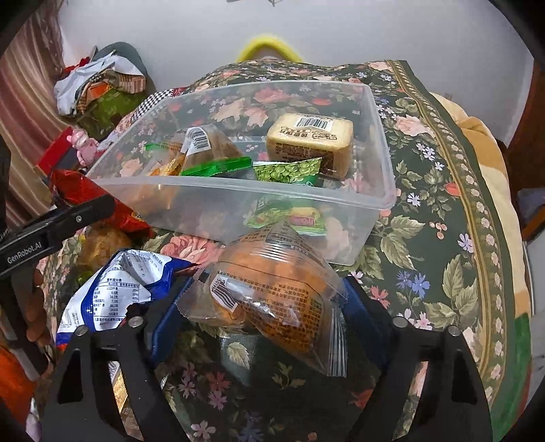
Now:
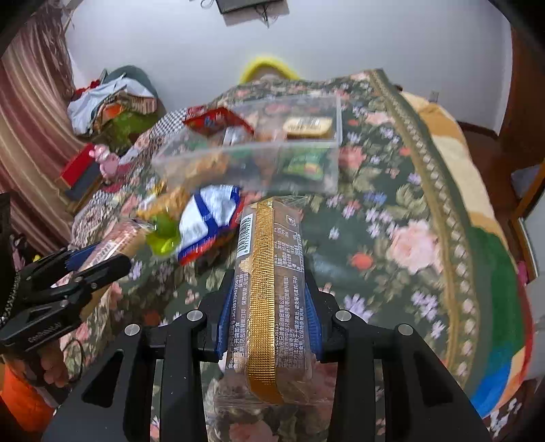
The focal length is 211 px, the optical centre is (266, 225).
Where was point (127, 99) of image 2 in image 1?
[114, 78]
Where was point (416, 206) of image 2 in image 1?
[465, 301]
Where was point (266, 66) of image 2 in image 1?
[266, 47]
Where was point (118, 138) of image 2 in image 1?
[102, 119]
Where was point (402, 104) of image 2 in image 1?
[438, 110]
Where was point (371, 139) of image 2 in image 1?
[405, 160]
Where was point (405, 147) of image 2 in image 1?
[453, 182]
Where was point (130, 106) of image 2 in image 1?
[117, 85]
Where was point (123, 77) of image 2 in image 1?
[113, 54]
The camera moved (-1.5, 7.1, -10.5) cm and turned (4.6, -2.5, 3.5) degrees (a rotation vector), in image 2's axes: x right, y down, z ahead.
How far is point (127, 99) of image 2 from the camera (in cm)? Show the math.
In image 1: (114, 78)
Lens distortion: too large to triangulate
Estimated depth ~ 106.6 cm
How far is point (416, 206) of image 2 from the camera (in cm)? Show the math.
In image 1: (465, 301)
Lens distortion: too large to triangulate
Estimated depth ~ 18.4 cm
